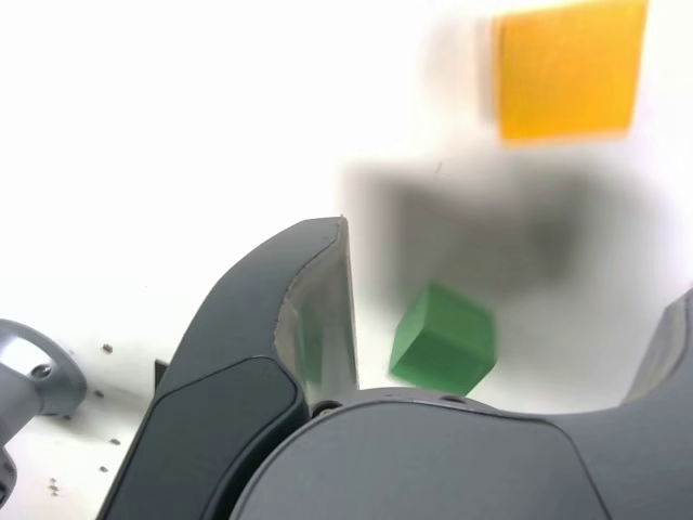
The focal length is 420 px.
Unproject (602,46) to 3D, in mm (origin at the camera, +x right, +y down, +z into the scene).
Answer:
(78, -65, 126)

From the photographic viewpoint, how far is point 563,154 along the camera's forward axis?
0.182 metres

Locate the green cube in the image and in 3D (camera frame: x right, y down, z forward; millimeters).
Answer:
(444, 339), at (49, 38, 202)

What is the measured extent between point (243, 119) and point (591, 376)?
236 millimetres

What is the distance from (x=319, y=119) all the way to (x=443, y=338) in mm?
119

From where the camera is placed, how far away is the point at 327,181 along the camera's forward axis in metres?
0.214

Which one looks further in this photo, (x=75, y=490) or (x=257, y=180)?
(x=75, y=490)

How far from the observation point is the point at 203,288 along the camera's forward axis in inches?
10.74

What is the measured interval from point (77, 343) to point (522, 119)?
35.4 cm

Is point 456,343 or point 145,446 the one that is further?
point 456,343

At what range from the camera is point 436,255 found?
221 mm

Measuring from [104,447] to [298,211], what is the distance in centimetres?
35.8

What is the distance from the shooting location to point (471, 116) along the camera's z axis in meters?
0.183

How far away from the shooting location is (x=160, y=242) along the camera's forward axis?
26.1cm

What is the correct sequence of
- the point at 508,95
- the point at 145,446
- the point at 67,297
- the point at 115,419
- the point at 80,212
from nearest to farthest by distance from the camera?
the point at 145,446 → the point at 508,95 → the point at 80,212 → the point at 67,297 → the point at 115,419

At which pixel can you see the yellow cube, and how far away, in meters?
(569, 70), 0.132 meters

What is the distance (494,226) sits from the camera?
0.206 meters

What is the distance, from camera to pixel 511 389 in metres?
0.257

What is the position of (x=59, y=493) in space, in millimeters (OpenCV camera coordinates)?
(-343, 281, 506)
